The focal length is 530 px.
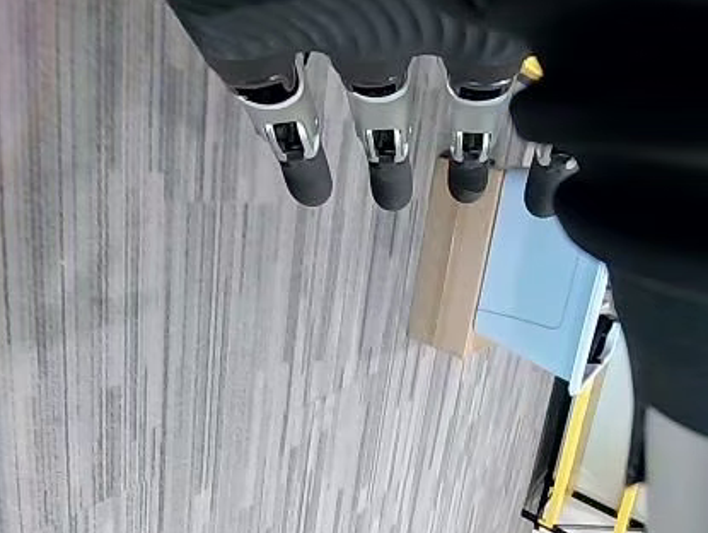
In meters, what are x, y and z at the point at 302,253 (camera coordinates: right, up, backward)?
(-0.079, 0.019, -0.874)

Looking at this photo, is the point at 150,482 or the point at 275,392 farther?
the point at 275,392

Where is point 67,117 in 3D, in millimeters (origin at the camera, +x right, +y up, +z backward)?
(-277, 144, -579)

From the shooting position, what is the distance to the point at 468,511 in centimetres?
180.6

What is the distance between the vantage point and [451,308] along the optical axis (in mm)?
1123

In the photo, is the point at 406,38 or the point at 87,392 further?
the point at 87,392

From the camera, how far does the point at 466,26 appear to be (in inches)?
3.40

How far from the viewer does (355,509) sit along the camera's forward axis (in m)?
1.202

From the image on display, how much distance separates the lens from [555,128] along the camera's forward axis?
65 mm

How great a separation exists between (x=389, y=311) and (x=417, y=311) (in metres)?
0.093

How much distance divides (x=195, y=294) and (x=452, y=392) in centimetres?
91.8

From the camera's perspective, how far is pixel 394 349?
3.811 feet

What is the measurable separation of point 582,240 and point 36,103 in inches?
23.83

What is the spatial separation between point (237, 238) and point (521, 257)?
55.1 cm

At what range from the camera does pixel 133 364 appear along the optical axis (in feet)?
2.325

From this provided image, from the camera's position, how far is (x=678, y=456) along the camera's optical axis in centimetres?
5.9

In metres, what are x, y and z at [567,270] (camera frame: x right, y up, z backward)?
(0.401, -0.007, -0.966)

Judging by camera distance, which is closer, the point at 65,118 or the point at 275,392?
the point at 65,118

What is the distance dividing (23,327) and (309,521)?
698 millimetres

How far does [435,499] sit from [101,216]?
4.289 feet

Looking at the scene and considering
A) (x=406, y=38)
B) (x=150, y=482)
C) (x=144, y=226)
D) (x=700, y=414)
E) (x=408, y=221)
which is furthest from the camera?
(x=408, y=221)

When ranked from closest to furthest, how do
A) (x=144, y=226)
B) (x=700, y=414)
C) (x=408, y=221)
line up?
(x=700, y=414), (x=144, y=226), (x=408, y=221)

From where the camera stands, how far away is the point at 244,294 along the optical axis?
0.807 metres
